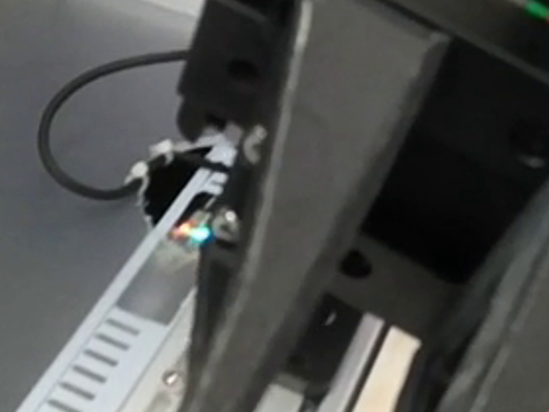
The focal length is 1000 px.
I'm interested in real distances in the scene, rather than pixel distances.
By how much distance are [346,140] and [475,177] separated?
0.120ft

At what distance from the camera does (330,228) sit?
0.128m

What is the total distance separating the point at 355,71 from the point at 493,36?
0.075 feet

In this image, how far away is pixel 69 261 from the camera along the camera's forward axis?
49.7cm

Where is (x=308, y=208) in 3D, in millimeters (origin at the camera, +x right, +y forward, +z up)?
(4, 128, 0)

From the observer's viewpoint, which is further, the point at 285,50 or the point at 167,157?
the point at 167,157

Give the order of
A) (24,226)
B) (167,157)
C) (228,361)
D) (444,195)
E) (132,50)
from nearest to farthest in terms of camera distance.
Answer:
(228,361)
(444,195)
(24,226)
(167,157)
(132,50)

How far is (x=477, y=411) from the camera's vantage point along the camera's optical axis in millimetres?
121

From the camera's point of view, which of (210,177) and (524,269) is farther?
(210,177)

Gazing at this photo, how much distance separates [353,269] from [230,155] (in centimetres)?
39.5

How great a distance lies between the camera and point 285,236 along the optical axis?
126 millimetres

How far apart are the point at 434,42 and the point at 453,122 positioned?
1.7 centimetres

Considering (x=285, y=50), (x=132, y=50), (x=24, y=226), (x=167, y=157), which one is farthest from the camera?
(x=132, y=50)

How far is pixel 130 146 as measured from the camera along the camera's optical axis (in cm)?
57.0

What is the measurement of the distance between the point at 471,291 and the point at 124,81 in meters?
0.490

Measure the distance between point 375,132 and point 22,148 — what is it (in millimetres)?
451

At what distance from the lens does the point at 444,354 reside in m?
0.142

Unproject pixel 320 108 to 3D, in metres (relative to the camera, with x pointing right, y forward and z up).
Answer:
(0.006, 0.133, 0.013)

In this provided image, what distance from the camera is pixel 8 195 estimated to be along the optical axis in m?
0.526

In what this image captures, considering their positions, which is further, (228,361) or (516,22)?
(516,22)

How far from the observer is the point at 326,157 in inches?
5.15

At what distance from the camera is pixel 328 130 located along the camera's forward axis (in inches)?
5.21

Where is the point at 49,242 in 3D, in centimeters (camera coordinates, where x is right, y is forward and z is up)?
(-11.5, 50.5, -1.9)
